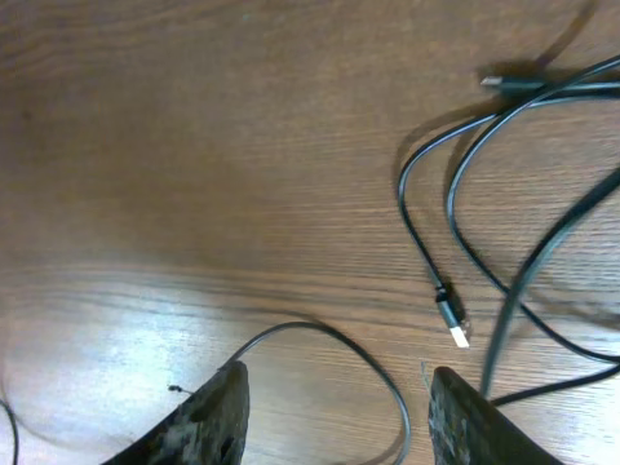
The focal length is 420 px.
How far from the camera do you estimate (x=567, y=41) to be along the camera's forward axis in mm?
155

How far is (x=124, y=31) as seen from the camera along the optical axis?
240 mm

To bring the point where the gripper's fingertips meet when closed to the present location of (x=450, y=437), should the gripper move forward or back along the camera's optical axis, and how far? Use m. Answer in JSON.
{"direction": "back", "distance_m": 0.019}

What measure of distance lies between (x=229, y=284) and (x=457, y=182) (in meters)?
0.152

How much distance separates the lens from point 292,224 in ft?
0.768

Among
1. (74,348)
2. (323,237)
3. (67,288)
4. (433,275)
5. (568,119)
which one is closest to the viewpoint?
(568,119)

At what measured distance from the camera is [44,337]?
0.372 meters

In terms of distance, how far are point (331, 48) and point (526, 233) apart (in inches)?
4.89

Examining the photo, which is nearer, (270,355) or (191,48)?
(191,48)

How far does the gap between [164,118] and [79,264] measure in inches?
5.68

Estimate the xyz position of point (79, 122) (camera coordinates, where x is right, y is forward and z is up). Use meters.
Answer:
(-0.145, 0.275, 0.070)

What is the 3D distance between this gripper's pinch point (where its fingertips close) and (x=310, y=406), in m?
0.194

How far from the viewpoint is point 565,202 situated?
17.3 cm

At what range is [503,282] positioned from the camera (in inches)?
7.67

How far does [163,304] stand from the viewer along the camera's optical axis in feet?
0.976

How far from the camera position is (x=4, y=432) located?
459mm

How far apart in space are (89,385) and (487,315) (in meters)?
0.331

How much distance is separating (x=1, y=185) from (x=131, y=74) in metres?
0.160

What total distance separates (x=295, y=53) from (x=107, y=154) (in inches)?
5.70

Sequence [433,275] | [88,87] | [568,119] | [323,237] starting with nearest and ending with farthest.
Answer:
1. [568,119]
2. [433,275]
3. [323,237]
4. [88,87]

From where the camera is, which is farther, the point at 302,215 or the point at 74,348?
the point at 74,348

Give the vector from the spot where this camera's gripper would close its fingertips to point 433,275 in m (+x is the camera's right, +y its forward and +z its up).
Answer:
(0.055, 0.113, 0.013)

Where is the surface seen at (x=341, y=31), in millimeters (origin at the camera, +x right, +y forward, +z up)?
(15, 190, 92)

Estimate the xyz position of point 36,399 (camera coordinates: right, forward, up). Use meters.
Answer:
(-0.254, 0.411, -0.157)

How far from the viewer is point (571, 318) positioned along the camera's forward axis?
0.187 meters

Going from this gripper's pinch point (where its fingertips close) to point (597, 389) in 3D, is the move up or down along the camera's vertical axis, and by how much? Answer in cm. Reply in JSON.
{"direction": "down", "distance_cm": 4.2}

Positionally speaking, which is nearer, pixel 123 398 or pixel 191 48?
pixel 191 48
